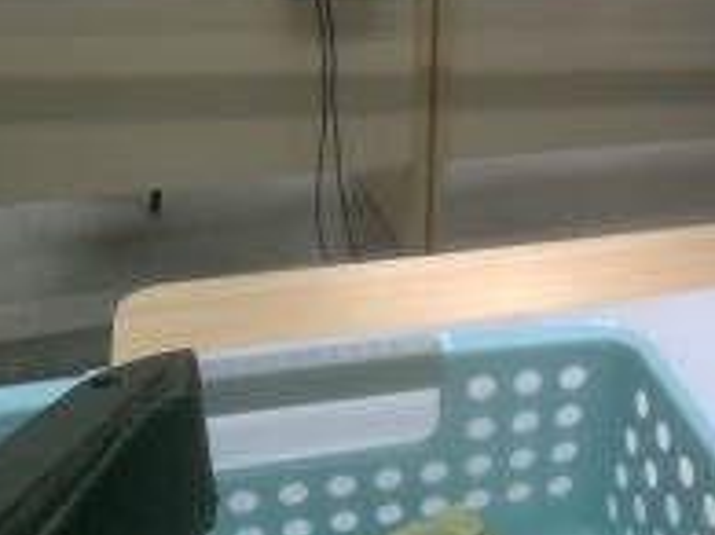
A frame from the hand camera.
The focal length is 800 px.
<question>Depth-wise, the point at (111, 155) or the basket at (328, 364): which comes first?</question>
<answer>The basket at (328, 364).</answer>
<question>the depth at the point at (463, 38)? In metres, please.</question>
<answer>1.452 m.</answer>
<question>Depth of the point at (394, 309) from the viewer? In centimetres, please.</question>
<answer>43.8 cm.</answer>
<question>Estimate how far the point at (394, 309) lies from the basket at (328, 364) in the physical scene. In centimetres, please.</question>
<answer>20.5 cm.</answer>
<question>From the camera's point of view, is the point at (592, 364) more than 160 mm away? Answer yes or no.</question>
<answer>Yes.</answer>
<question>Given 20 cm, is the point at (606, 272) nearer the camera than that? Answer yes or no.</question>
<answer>No.</answer>
